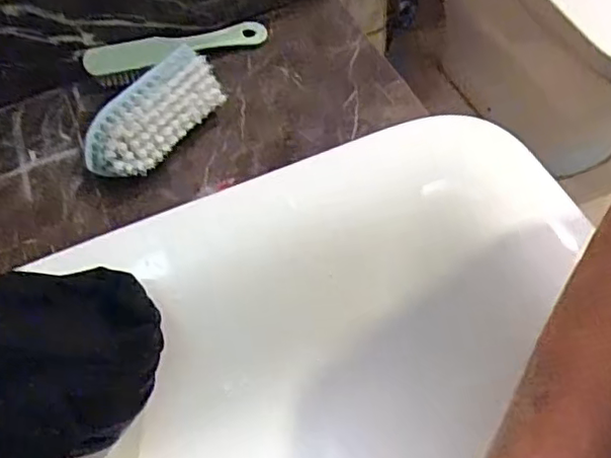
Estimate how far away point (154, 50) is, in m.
0.564
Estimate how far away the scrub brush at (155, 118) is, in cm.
50.9
